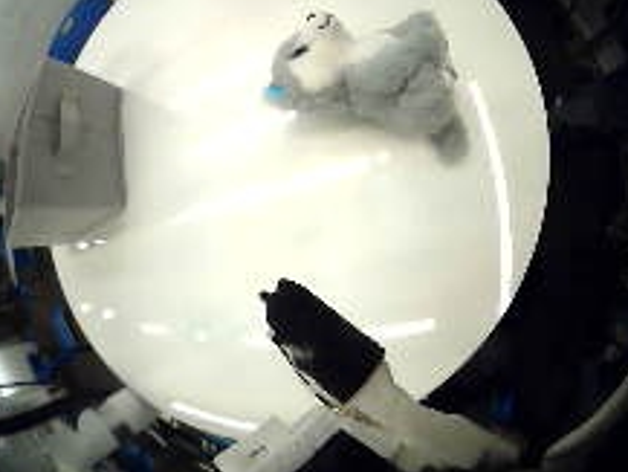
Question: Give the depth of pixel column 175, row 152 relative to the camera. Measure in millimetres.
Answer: 220 millimetres

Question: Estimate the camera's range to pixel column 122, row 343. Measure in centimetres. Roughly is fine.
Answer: 29 centimetres

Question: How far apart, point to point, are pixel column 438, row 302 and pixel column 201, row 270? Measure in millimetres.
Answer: 241 millimetres

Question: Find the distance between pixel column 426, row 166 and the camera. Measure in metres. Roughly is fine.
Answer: 0.17 metres

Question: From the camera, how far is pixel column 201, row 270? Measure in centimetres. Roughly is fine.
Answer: 23 centimetres

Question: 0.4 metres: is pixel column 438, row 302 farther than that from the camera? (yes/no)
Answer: no

